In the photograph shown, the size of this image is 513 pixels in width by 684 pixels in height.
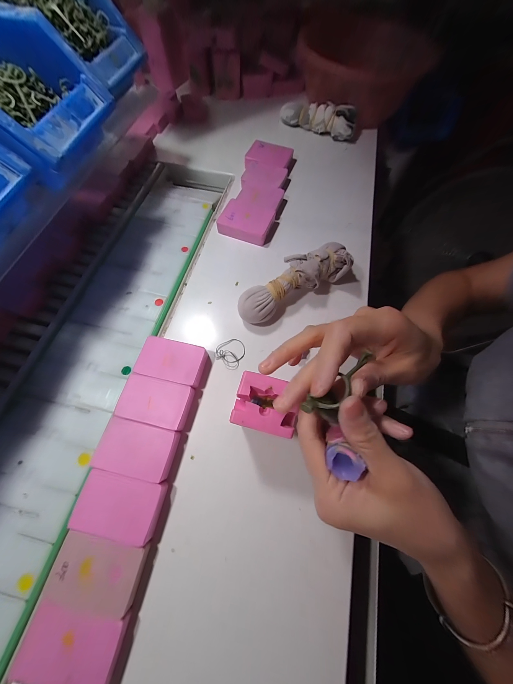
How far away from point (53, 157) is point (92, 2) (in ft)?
0.769

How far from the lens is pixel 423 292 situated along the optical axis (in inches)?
10.80

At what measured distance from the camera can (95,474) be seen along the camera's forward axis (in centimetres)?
20.6

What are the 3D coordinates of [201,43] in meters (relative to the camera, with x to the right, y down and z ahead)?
(-0.107, -0.583, 0.428)

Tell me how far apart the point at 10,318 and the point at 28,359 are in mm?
59

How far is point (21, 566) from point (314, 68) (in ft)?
2.510

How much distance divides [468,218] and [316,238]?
620mm

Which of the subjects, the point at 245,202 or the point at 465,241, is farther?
the point at 465,241

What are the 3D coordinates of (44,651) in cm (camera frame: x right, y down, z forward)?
(-15.8, 23.0, 16.3)

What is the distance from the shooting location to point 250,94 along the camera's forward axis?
1.655 ft

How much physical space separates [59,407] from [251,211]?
1.180 feet

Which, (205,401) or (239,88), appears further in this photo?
(239,88)

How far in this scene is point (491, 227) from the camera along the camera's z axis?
640mm

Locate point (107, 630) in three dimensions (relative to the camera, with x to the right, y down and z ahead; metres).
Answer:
(-0.115, 0.222, 0.168)

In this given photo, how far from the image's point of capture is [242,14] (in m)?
0.446

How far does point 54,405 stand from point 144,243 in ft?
0.792

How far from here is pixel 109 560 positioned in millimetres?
185

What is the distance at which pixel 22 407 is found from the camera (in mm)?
238

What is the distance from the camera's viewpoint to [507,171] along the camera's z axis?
55.8cm

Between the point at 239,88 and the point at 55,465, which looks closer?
the point at 55,465

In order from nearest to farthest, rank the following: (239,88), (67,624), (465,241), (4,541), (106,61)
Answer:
(67,624) < (4,541) < (106,61) < (239,88) < (465,241)

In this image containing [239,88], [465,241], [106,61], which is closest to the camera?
[106,61]

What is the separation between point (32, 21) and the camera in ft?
0.627
